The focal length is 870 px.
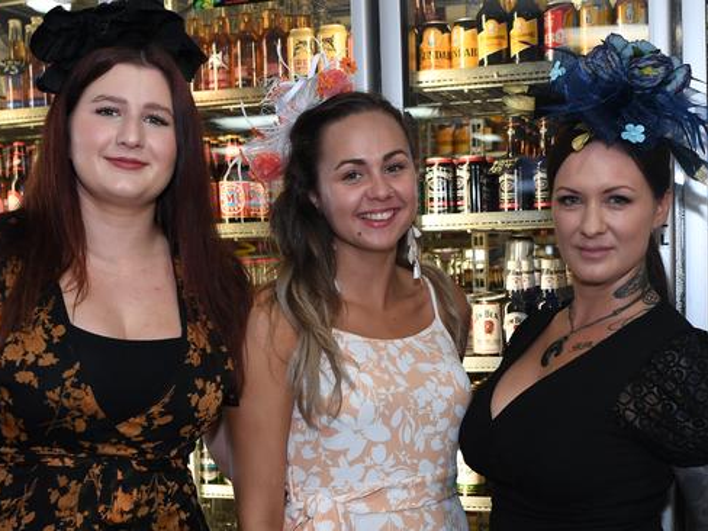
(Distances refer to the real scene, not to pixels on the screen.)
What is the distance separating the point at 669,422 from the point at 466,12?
5.99ft

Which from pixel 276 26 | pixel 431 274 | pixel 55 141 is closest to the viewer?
pixel 55 141

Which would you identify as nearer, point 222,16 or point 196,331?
point 196,331

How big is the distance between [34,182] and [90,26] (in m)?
0.32

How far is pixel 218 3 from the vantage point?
2767 millimetres

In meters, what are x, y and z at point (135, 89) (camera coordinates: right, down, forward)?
(-0.42, -0.34, 1.64)

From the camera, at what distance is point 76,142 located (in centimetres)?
162

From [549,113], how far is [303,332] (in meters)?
0.69

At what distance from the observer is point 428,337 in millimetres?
1996

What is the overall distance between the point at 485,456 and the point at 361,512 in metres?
0.29

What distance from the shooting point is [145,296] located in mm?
1710

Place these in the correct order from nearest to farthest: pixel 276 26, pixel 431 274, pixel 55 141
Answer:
1. pixel 55 141
2. pixel 431 274
3. pixel 276 26

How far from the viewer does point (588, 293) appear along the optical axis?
1835 mm

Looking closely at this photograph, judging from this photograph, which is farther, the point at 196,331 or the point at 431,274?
the point at 431,274

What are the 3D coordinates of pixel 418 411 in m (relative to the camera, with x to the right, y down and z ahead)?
(0.14, 0.31, 1.86)

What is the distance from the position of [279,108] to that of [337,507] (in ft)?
3.05

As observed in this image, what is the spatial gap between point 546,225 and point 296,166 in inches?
40.1

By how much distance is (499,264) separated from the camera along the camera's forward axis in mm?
3081

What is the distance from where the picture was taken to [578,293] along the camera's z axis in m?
1.87

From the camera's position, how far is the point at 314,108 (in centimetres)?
201

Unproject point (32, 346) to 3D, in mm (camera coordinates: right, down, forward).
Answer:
(-578, 145, 1531)

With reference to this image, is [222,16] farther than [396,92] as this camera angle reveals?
Yes

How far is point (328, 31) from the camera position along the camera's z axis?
2935 millimetres
